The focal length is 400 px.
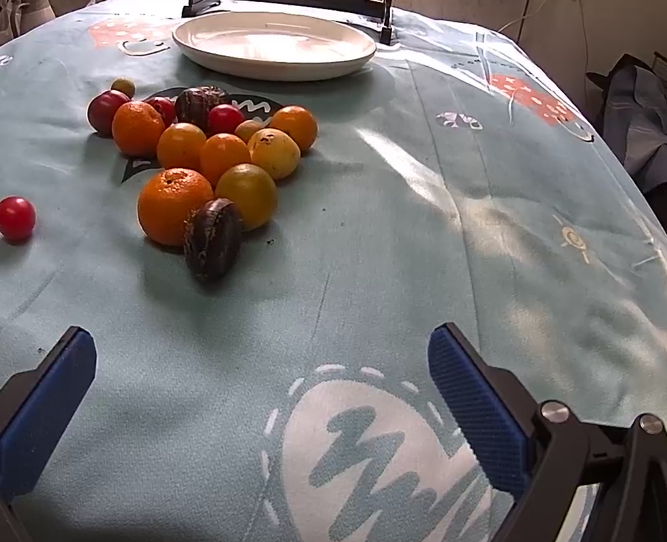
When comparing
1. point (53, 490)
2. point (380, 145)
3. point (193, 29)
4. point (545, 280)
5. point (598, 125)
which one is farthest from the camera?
point (598, 125)

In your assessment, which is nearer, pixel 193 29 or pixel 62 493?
pixel 62 493

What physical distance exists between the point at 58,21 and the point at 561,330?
0.788 m

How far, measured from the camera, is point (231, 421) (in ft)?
0.493

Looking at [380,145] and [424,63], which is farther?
[424,63]

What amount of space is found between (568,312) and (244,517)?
0.211m

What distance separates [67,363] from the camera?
0.275ft

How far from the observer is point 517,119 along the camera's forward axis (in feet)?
1.332

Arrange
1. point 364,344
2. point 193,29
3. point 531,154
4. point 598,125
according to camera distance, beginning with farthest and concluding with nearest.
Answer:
point 598,125, point 193,29, point 531,154, point 364,344

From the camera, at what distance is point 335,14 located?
66.7 centimetres

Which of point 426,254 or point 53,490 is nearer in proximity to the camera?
point 53,490

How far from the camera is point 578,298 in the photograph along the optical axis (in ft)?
0.756

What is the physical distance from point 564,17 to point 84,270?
1.486 meters

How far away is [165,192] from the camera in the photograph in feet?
0.654

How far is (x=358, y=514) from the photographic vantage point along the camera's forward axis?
0.425 ft

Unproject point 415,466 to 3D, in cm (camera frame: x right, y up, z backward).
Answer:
(3.5, -7.9, -14.7)

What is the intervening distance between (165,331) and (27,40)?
0.563 metres

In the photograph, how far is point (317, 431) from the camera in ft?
0.504

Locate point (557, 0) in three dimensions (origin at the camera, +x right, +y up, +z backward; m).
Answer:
(0.803, 0.833, -0.958)

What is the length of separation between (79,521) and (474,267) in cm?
24.0

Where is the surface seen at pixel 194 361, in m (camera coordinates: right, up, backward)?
(-0.061, -0.042, -0.171)

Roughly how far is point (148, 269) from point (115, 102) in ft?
0.552

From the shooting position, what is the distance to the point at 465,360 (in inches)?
3.92
